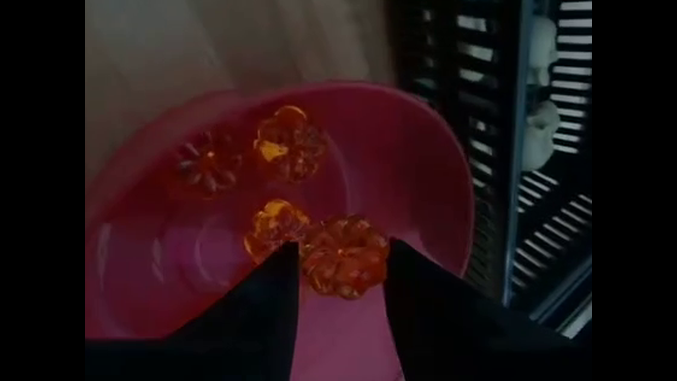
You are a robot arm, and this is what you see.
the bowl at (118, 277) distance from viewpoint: 4.1 in.
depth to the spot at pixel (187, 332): 2.3 in.
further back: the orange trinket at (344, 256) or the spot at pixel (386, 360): The spot at pixel (386, 360).
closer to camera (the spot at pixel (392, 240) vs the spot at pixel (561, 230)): The spot at pixel (392, 240).
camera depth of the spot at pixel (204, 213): 4.3 in.
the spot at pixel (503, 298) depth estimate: 5.8 in.
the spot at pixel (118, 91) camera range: 3.5 in.
